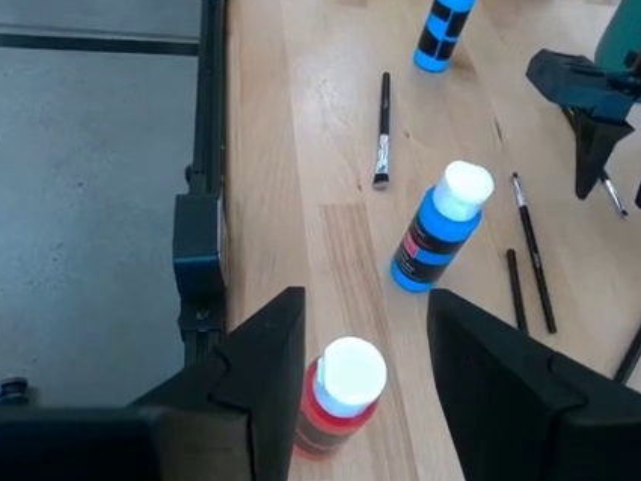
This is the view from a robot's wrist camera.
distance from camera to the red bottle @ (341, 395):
18.6 cm
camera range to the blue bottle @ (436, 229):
27.4 cm
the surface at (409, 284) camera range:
32.2 cm
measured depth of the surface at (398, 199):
37.1 cm
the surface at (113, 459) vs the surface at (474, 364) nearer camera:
the surface at (113, 459)
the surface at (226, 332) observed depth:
29.7 cm
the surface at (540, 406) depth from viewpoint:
6.2 cm
